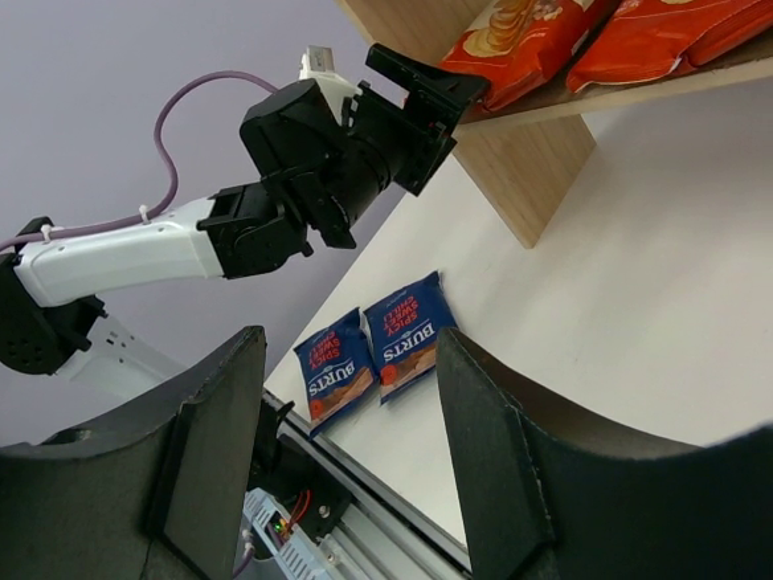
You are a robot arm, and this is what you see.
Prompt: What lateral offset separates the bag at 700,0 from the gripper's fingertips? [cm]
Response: Roughly 25.0 centimeters right for the bag at 700,0.

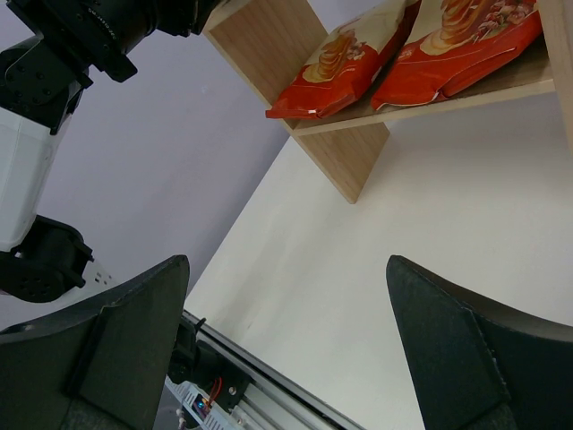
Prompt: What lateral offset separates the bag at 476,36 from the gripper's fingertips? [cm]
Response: Roughly 20.7 centimeters right for the bag at 476,36.

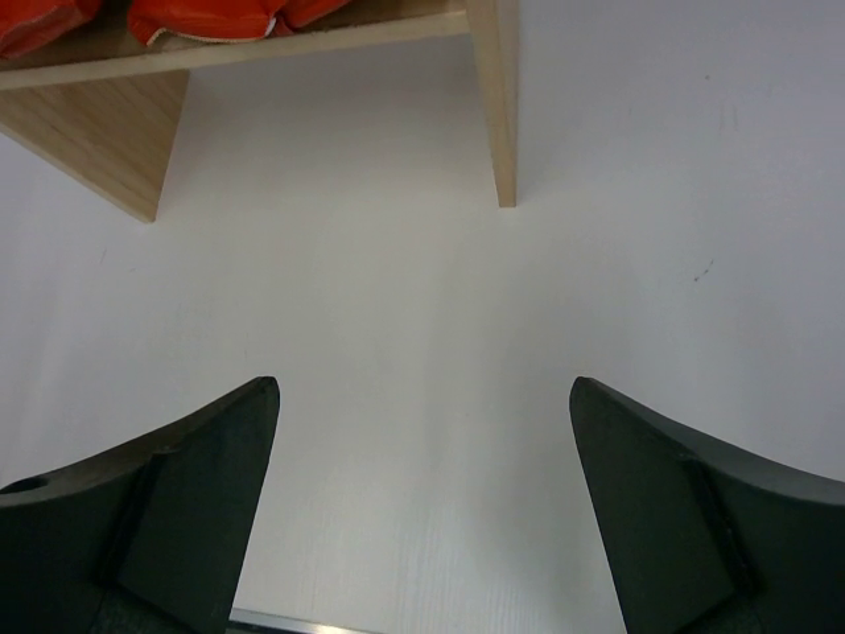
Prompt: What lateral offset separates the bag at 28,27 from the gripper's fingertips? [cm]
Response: Roughly 20.9 centimeters left for the bag at 28,27.

